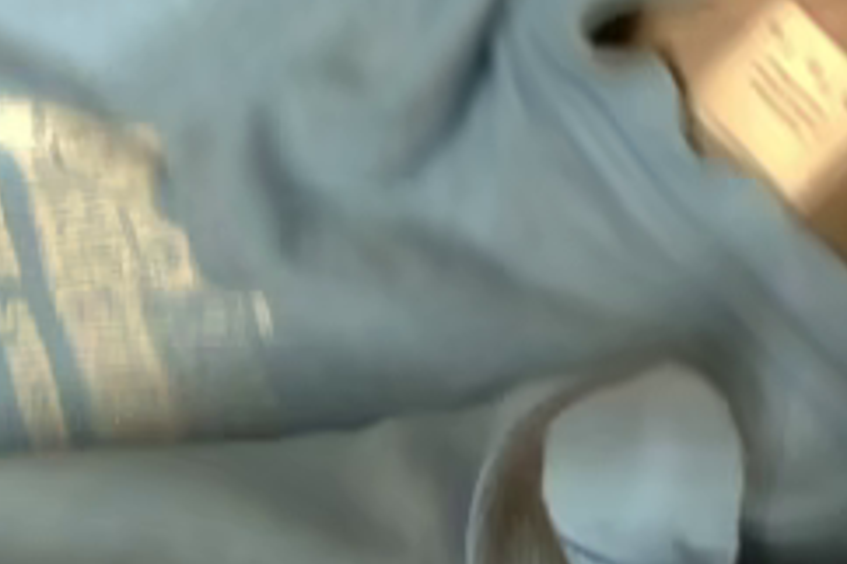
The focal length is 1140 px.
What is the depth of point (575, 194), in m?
0.210
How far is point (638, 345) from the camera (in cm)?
21.6
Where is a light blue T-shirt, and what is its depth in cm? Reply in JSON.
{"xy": [40, 183], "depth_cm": 25.0}
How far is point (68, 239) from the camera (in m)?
0.252
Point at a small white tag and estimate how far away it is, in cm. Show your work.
Position in the image: (796, 113)
Opposite edges: (724, 49), (845, 170)
Size in the image = sqrt((845 - 724)**2 + (170 - 49)**2) = 171 px
True size ~ 2.9 cm
Depth = focal length * true size / size in the image = 1140 * 2.9 / 171 = 19.3 cm
